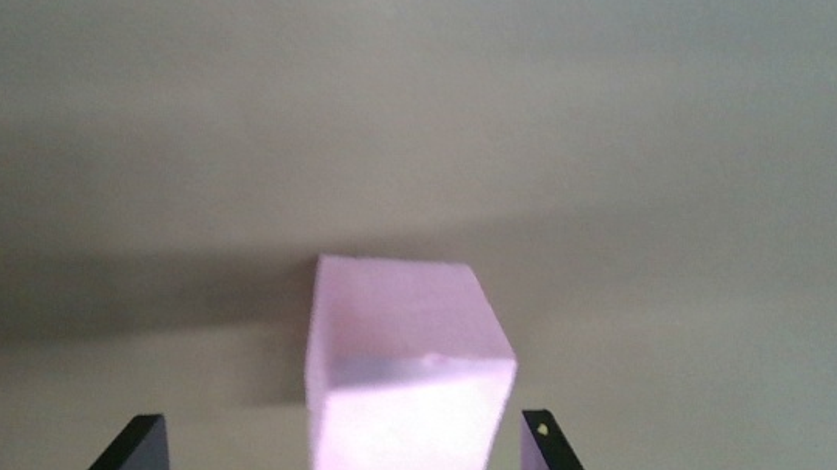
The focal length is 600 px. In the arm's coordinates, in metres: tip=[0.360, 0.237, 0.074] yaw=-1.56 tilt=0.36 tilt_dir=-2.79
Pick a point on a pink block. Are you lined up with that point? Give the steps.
Pink block: at (409, 360)
Spot straight below the gripper: (338, 354)
Gap right in the image ≈ 0.022 m
Gap up in the image ≈ -0.001 m
Image right, in the arm's axes = (cos(yaw), sin(yaw)) = (cos(-1.56), sin(-1.56)) = (0.011, -1.000)
Image up, in the arm's axes = (-sin(yaw), cos(yaw)) = (1.000, 0.011)
Move = gap right × image right + gap up × image up = 0.022 × (0.011, -1.000) + (-0.001) × (1.000, 0.011) = (-0.001, -0.022) m
New position = tip + move = (0.360, 0.237) + (-0.001, -0.022) = (0.359, 0.215) m
Length of the move = √((-0.001)² + (-0.022)²) = 0.022 m
Lined up (within 0.02 m)? 0.022 ≥ 0.02, so no
